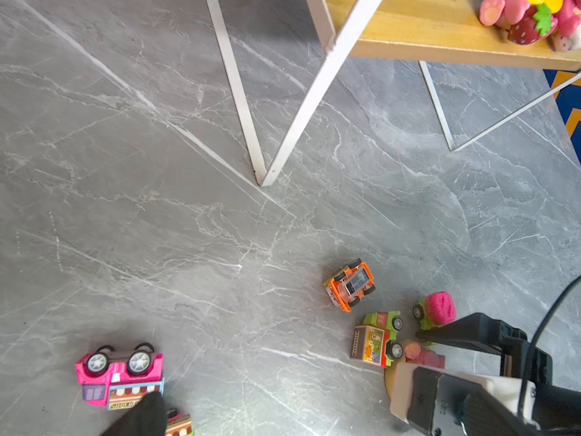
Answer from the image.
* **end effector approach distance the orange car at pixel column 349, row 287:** 15.9 cm
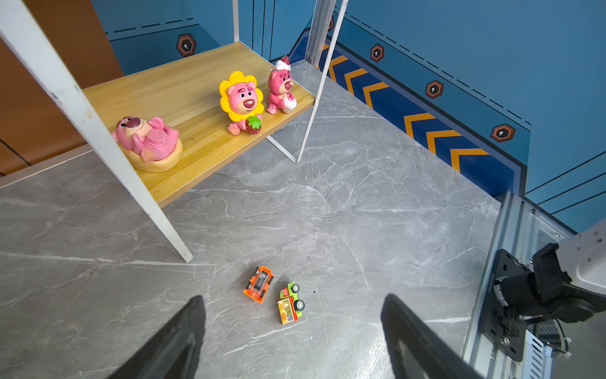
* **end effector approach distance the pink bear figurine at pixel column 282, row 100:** 26.0 cm
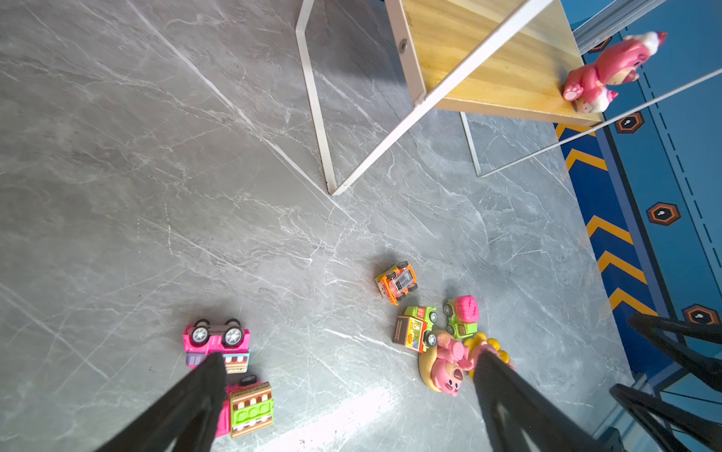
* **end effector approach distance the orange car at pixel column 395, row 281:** 15.4 cm
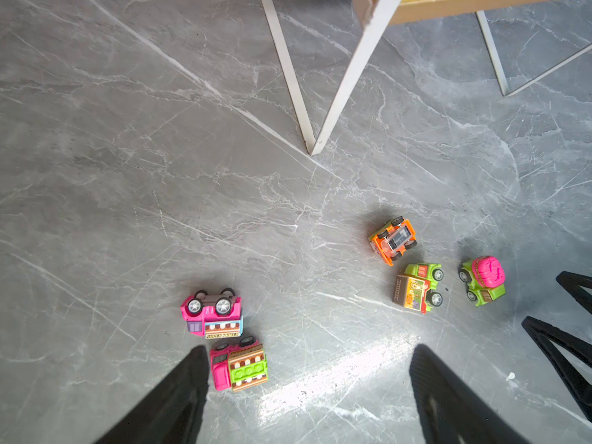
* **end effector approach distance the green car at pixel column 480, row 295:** 14.6 cm
